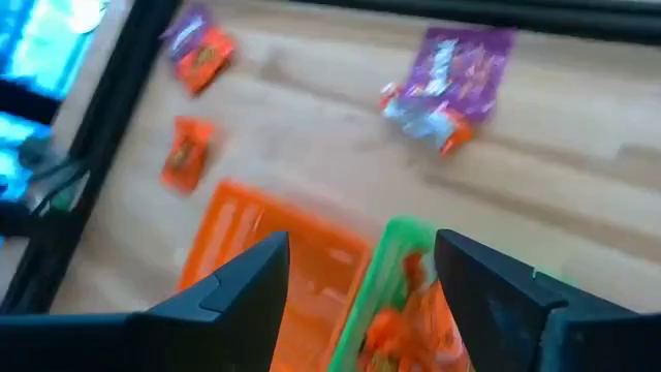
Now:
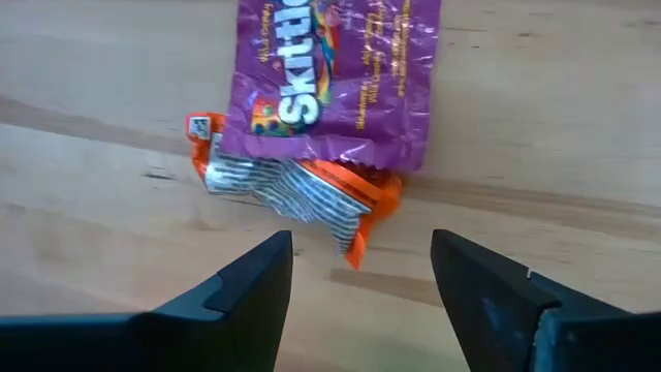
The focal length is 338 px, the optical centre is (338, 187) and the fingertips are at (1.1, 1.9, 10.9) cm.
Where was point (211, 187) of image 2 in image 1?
[387, 114]
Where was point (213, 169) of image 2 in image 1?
[388, 109]
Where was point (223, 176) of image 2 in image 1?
[392, 113]
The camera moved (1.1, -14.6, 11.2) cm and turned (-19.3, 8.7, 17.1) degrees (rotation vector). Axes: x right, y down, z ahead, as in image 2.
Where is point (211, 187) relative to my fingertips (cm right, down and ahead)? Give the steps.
Same point in image 1: (387, 114)
Lens distortion: small
Without the rotation = (387, 114) rotated by (19.3, -8.7, -17.1) degrees = (293, -23)
Shift in y = -23 - 187 = -210 px
Pixels from centre = -23 - 187 = -210 px
Depth = (focal length * move down - pixels from centre * move ahead) / shift = (338 * (-14.6) - (-210) * 11.2) / (-210) = (-4934.8 - (-2352)) / (-210) = -2582.8 / (-210) = 12.3 cm
Right of the camera = (x - centre x) * depth / focal length = (211 - 338) * 12.3 / 338 = -4.6 cm
Down from the camera = (y - centre y) * depth / focal length = (187 - 187) * 12.3 / 338 = 0.0 cm
Offset = (right, down, depth) - fingertips = (-4.6, 0.0, 12.3) - (1.1, 1.9, 10.9) = (-5.7, -1.9, 1.4) cm
Between the fingers? no
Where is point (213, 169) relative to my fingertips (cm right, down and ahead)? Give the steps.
Same point in image 1: (388, 109)
Lens distortion: small
Without the rotation = (388, 109) rotated by (19.3, -8.7, -17.1) degrees = (293, -30)
Shift in y = -30 - 169 = -199 px
Pixels from centre = -30 - 187 = -217 px
Depth = (focal length * move down - pixels from centre * move ahead) / shift = (338 * (-14.6) - (-217) * 11.2) / (-199) = (-4934.8 - (-2430.4)) / (-199) = -2504.4 / (-199) = 12.6 cm
Right of the camera = (x - centre x) * depth / focal length = (213 - 338) * 12.6 / 338 = -4.7 cm
Down from the camera = (y - centre y) * depth / focal length = (169 - 187) * 12.6 / 338 = -0.7 cm
Offset = (right, down, depth) - fingertips = (-4.7, -0.7, 12.6) - (1.1, 1.9, 10.9) = (-5.8, -2.6, 1.7) cm
Between the fingers? no
